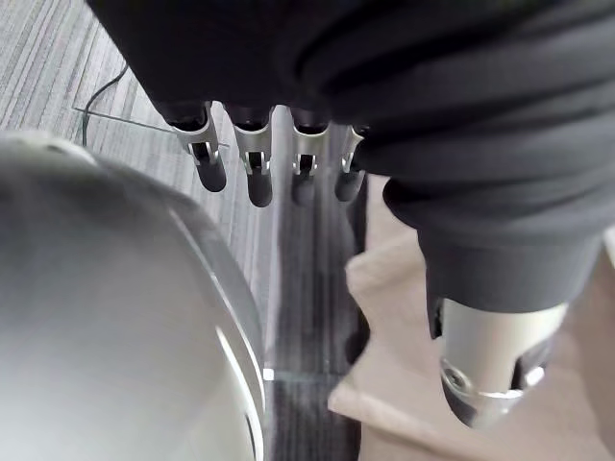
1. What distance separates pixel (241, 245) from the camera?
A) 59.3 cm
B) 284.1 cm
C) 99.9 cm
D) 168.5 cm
A
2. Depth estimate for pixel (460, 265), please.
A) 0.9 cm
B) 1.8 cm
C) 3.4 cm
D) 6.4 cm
D
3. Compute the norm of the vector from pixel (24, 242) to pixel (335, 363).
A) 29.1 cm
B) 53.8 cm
B
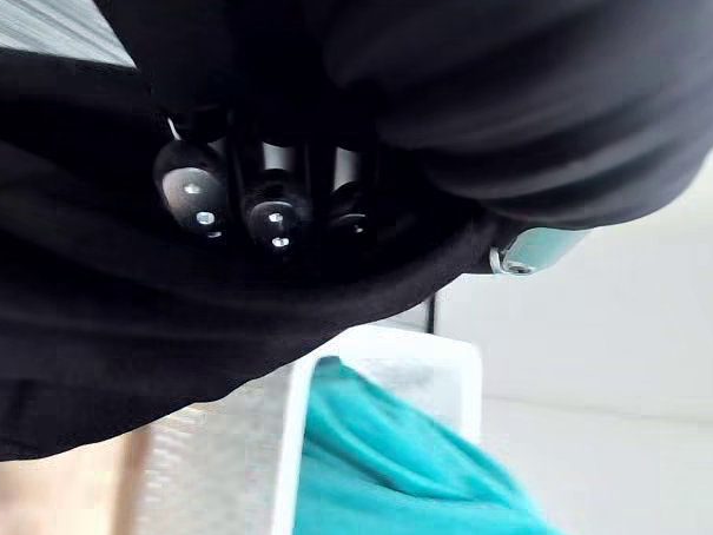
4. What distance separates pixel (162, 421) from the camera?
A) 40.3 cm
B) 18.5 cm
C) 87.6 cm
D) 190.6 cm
B
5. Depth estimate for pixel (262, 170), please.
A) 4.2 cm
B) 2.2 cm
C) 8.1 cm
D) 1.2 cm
C
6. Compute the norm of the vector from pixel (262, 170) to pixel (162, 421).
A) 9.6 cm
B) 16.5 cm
B
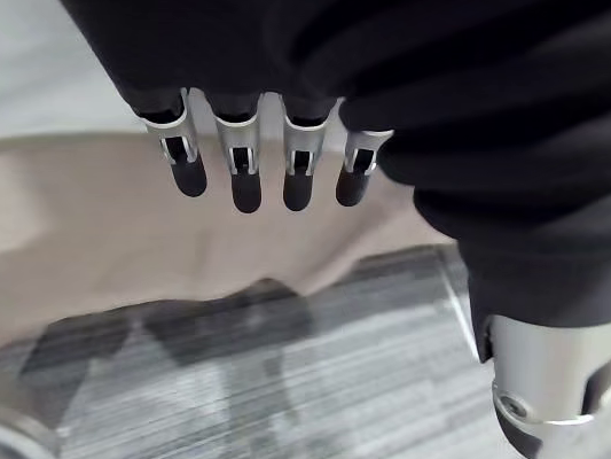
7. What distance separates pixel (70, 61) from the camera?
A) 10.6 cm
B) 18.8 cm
B
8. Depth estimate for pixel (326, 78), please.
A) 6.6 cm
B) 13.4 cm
A
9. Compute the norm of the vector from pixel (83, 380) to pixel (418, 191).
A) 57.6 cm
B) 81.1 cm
A
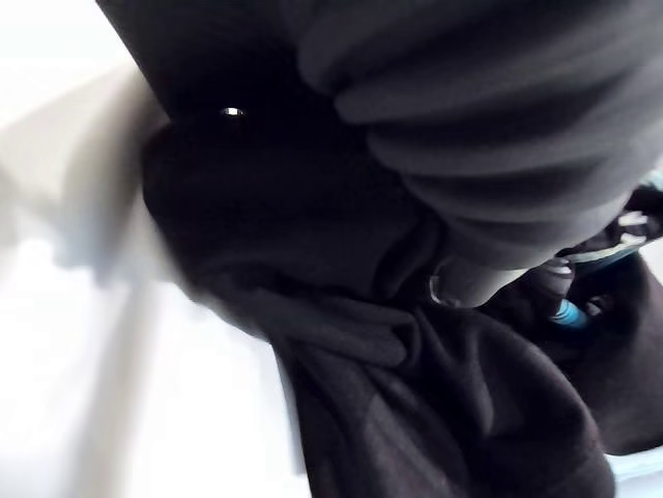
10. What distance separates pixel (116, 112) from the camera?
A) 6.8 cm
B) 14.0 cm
A
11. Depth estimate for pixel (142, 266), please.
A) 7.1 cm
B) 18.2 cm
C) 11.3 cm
A
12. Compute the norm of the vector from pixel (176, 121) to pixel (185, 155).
0.6 cm
